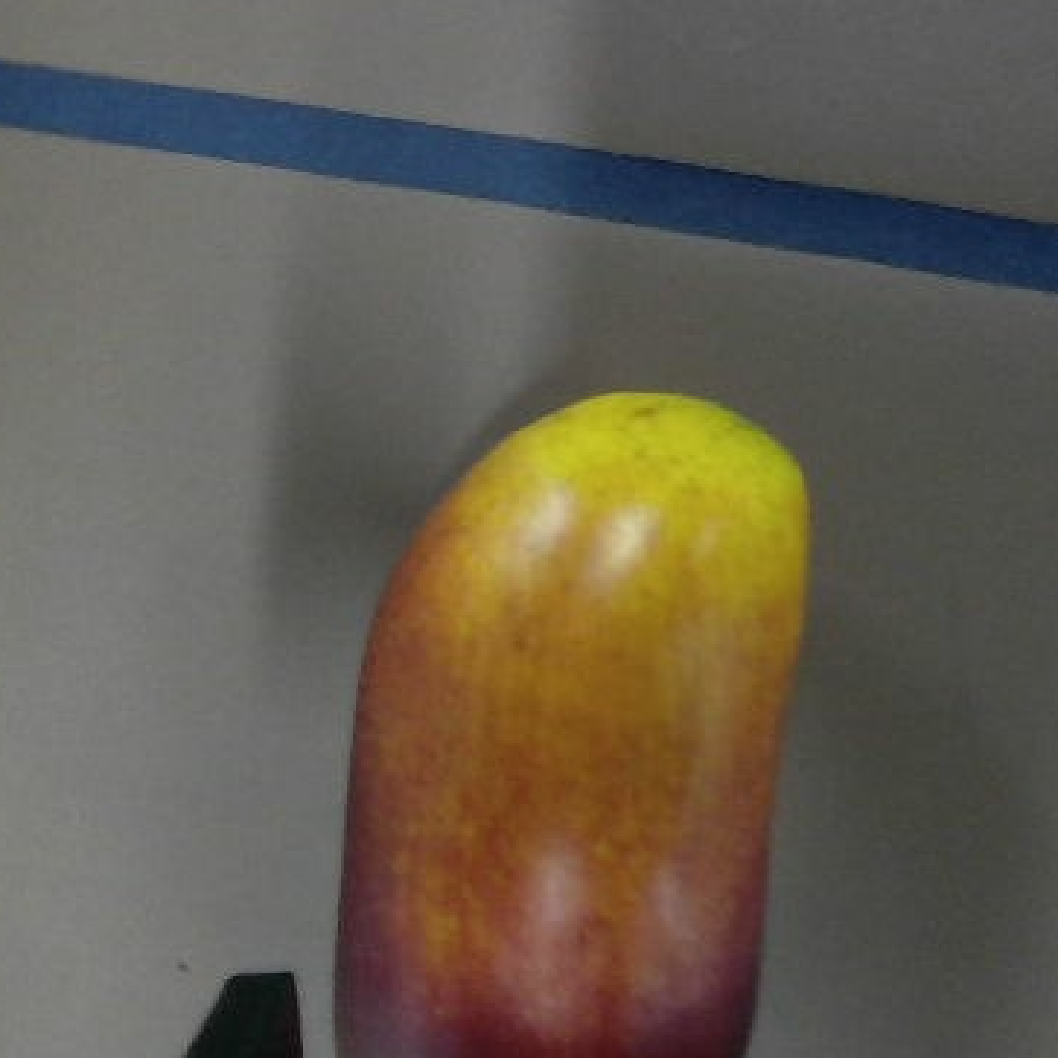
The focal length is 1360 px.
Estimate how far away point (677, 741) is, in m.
0.171
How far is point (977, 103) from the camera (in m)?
0.196
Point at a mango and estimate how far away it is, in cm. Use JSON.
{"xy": [581, 651], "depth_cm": 16.7}
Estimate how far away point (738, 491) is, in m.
0.174
